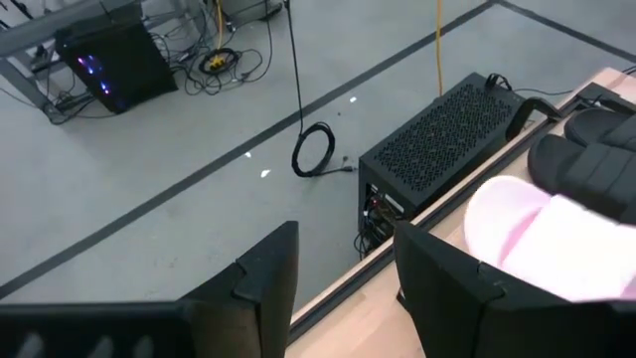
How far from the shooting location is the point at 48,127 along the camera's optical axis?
2.112 metres

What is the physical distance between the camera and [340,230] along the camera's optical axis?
1519 millimetres

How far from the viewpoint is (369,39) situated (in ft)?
7.598

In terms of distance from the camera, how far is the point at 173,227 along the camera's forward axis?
5.289 feet

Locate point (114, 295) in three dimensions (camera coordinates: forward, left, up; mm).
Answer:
(1439, 929, -515)

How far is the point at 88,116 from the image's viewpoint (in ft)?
7.002

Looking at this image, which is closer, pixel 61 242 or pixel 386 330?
pixel 386 330

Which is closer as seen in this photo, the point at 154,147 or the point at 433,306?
the point at 433,306

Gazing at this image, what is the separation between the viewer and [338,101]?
6.561 ft

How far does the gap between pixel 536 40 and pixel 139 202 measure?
2705 mm

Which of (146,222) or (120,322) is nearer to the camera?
(120,322)

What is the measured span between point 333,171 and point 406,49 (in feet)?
3.730

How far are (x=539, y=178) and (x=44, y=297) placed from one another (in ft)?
6.398

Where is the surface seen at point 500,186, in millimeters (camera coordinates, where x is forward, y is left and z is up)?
(308, -174, -4)

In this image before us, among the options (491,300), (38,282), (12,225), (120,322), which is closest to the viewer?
(120,322)

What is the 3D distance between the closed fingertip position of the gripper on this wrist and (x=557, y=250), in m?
0.246

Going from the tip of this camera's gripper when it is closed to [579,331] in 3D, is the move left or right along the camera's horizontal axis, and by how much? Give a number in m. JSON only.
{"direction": "right", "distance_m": 0.023}

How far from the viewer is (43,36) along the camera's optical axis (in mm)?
1787

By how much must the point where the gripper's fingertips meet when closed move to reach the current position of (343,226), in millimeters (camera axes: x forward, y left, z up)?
(1418, -99, -191)

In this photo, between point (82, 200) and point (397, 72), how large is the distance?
2.024 meters

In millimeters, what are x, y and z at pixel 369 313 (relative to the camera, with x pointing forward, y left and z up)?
(506, -77, -208)

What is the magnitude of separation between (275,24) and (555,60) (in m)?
1.980

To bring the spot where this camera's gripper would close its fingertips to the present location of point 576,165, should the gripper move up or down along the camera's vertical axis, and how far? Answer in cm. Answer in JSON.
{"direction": "up", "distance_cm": 4.0}

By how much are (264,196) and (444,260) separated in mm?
1621

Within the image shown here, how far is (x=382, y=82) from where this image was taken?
2.059 metres

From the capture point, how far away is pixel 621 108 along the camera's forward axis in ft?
2.174

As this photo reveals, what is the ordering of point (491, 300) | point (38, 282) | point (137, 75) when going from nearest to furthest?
1. point (491, 300)
2. point (38, 282)
3. point (137, 75)
